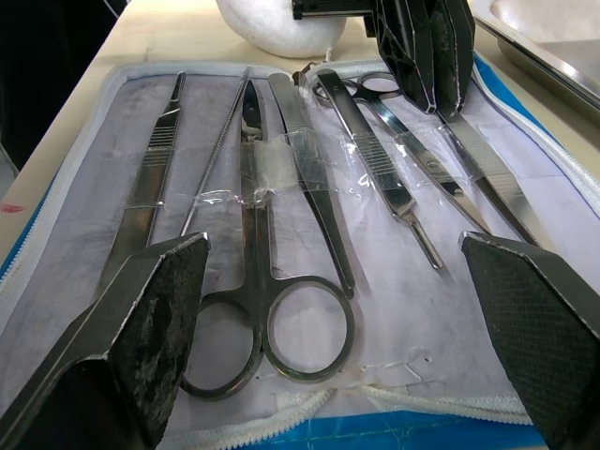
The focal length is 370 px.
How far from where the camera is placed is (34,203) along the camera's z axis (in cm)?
11.6

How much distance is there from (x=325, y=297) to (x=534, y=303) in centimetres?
4.6

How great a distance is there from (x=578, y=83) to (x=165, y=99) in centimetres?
17.9

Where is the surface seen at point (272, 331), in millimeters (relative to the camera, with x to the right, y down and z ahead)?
(-7, 27, 90)

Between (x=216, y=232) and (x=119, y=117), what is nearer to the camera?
(x=216, y=232)

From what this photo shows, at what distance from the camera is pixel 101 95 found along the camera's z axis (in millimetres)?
161

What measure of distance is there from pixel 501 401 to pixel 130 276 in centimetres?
7.7

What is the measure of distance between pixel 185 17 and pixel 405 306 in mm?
250

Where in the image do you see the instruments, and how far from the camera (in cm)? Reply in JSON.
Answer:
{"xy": [310, 175], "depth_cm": 12.4}

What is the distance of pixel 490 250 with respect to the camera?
0.317 feet

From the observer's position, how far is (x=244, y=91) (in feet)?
0.539

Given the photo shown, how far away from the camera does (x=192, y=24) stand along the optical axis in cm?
23.8

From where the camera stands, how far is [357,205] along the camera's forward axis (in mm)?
115

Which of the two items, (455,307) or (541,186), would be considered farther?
(541,186)

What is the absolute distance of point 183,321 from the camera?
7.8 centimetres

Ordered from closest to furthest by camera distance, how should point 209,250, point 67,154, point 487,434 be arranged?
point 487,434 → point 209,250 → point 67,154

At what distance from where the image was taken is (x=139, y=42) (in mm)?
219

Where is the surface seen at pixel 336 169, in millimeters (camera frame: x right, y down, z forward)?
(12, -18, 127)
